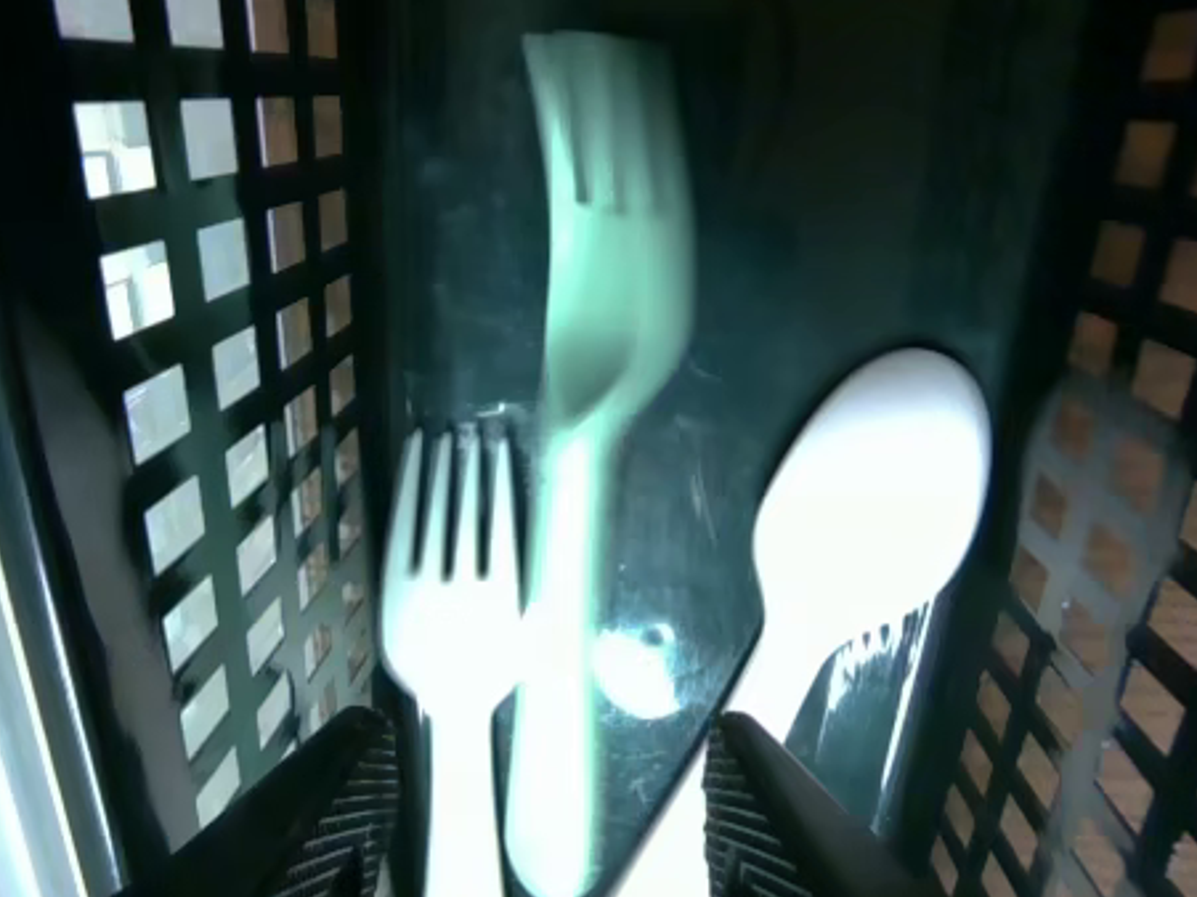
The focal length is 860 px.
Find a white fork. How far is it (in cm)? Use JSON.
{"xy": [449, 611], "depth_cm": 15.6}
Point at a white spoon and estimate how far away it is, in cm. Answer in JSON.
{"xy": [879, 486], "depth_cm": 14.2}
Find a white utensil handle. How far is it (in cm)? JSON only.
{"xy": [465, 885], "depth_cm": 18.0}
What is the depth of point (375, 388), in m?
0.14
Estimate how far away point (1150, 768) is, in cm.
10.4
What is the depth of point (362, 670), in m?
0.15
